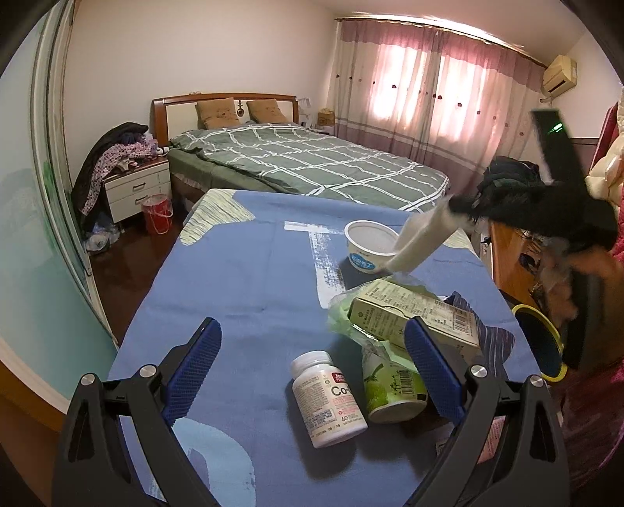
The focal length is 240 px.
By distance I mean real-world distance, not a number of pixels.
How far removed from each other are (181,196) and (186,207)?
10.5 cm

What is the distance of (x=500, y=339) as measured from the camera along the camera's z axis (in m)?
0.269

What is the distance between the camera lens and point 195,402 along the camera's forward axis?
17.6cm

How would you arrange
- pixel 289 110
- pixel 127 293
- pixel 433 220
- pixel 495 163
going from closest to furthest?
1. pixel 433 220
2. pixel 127 293
3. pixel 495 163
4. pixel 289 110

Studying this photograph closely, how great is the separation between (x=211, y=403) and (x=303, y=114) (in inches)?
139.15

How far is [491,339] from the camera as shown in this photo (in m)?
0.267

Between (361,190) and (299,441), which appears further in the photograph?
(361,190)

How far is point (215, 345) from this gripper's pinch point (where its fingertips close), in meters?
0.053

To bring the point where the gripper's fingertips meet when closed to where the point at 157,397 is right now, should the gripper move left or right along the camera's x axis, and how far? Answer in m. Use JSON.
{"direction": "left", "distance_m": 0.050}

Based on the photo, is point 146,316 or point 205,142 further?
point 205,142

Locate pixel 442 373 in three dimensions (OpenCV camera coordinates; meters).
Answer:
(0.049, 0.043, 0.071)

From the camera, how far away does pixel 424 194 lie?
1.323 m

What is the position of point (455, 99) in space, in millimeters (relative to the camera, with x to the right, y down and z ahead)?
(1770, -1917, 2030)

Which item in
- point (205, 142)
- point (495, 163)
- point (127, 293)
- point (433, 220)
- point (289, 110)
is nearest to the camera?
point (433, 220)

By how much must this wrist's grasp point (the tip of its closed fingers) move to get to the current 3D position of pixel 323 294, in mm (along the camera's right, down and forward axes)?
(18, 15, 185)

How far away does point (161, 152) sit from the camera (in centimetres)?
159.9

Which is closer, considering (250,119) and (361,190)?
(361,190)

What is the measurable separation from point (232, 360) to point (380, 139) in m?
3.327

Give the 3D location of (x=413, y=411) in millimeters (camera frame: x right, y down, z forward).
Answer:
(91, 134, 162)

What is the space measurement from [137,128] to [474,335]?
2.136 meters

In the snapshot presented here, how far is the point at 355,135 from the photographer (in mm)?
3063

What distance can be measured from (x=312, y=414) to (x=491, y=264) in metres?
1.085

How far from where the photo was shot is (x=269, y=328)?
26.1 centimetres

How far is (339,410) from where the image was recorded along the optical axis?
6.05 inches

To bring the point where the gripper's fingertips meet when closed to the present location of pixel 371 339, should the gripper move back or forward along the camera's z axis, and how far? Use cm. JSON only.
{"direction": "forward", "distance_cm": 4.5}

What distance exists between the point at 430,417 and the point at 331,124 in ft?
12.116

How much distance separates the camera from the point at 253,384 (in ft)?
0.668
